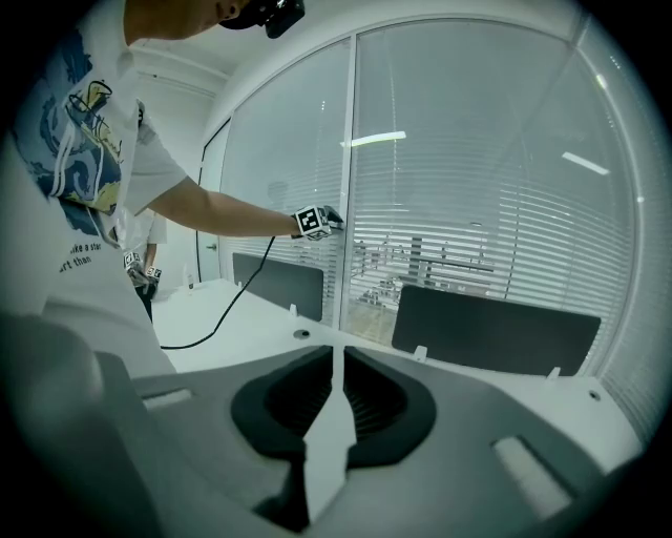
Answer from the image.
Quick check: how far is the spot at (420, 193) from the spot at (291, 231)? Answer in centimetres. 41.7 cm.
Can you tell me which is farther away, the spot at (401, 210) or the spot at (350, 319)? The spot at (350, 319).
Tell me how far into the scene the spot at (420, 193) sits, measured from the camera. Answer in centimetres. 44.7 cm.
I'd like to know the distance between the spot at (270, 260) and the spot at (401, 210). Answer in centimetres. 65.6 cm.
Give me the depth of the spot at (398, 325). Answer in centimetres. 48.6 cm.
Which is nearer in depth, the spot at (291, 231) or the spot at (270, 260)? The spot at (291, 231).
